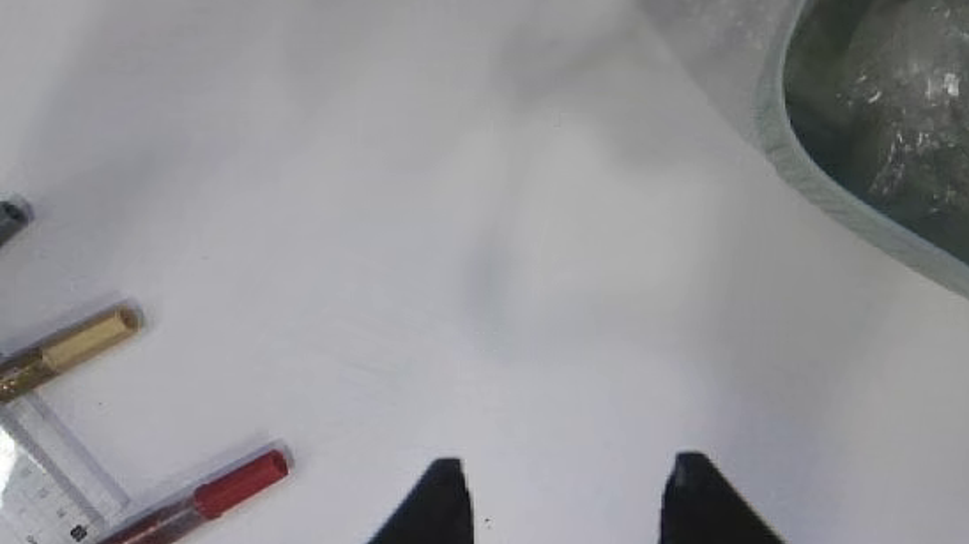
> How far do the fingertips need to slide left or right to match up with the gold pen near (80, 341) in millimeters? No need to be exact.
177 left
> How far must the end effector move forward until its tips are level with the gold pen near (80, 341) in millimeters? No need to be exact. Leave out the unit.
198
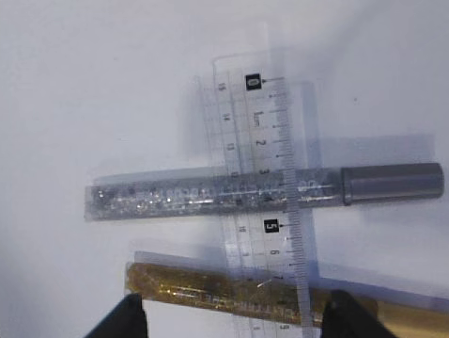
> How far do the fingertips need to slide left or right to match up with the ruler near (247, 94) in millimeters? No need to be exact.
7 right
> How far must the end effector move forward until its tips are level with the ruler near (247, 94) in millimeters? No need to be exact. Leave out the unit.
71
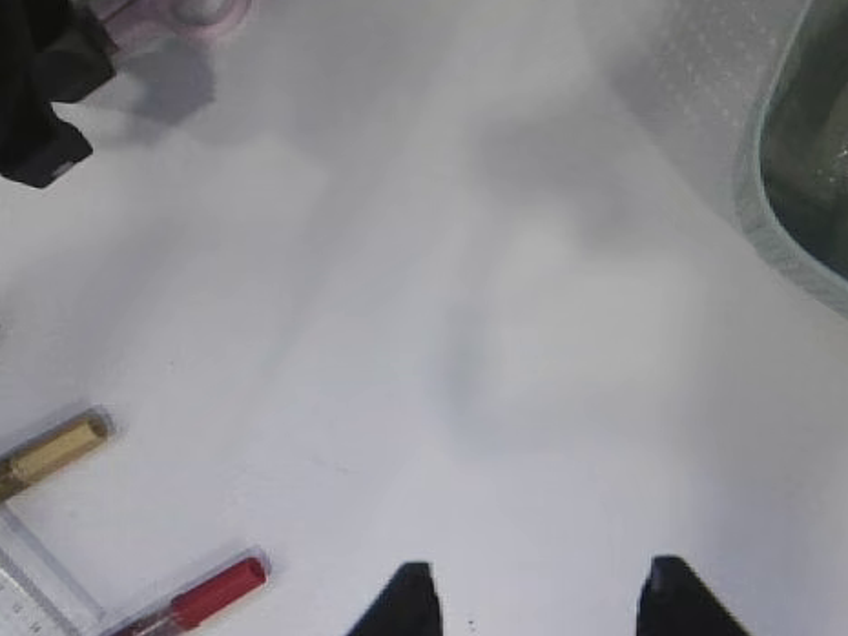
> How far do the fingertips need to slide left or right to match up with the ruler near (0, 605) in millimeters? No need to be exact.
199 left
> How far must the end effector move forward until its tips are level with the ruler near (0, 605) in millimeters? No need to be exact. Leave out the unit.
185
